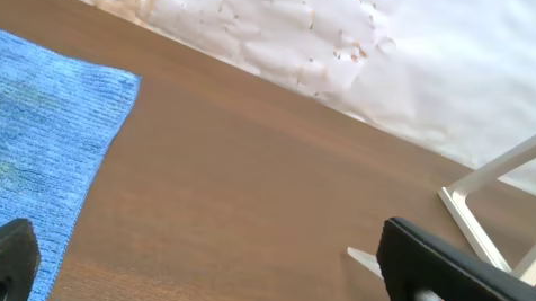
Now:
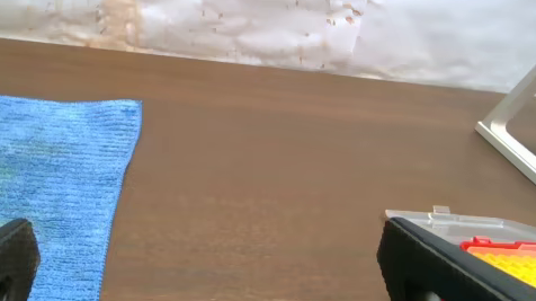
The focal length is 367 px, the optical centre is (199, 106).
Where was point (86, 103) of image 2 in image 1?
[84, 62]
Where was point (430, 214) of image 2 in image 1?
hidden
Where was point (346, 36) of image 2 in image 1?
[346, 73]
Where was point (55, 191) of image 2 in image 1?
[37, 142]
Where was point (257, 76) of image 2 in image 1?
[253, 85]
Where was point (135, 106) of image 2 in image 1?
[134, 80]
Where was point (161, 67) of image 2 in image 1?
[164, 49]
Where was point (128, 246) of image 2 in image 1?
[100, 217]
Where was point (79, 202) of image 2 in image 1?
[59, 160]
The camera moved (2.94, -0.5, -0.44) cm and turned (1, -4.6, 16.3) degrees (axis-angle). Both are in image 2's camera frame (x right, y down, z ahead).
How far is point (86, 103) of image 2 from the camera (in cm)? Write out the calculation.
Same point in image 1: (84, 62)
Lens distortion: small
With the camera's turn undone = (84, 62) rotated by (-1, 4.6, -16.3) degrees = (109, 98)
Disparity in x = 109 - 86 = 23 px
Pixels from centre = 109 - 199 = -90 px
Depth = (focal length × move right - pixels from centre × move ahead) / disparity = (367 × 2.94 - (-90) × (-0.44)) / 23 = (1078.98 - 39.6) / 23 = 1039.38 / 23 = 45.2 cm
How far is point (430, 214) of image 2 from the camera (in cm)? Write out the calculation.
Same point in image 1: hidden, so can't triangulate
Depth by eye ≈ 35.7 cm
